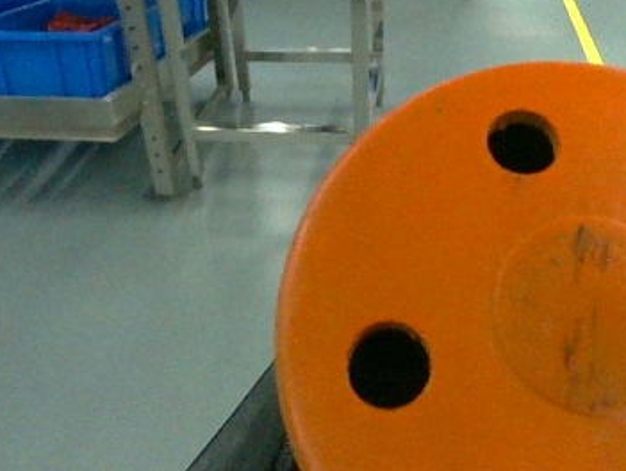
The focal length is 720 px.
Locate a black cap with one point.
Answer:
I can't tell, because I don't see any black cap.
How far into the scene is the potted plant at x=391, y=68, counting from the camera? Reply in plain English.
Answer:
The camera can't see the potted plant from here.
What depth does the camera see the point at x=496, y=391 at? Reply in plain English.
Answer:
The distance from the camera to the point at x=496, y=391 is 7.5cm.
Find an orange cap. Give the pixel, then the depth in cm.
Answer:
x=598, y=330, 7.4cm
